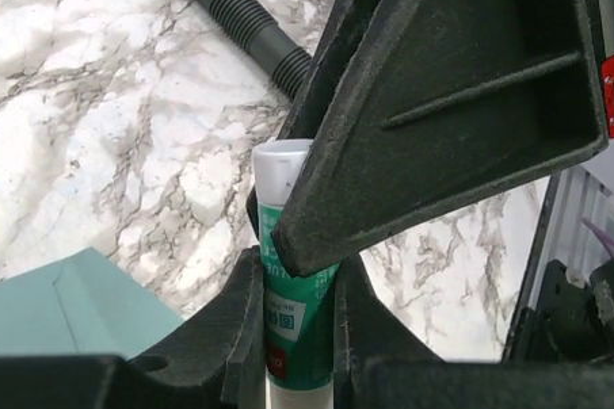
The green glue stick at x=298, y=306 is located 35 millimeters from the end effector's fingertips.
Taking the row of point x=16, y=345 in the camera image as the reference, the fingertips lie above it.
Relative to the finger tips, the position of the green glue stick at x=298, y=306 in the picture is lower.
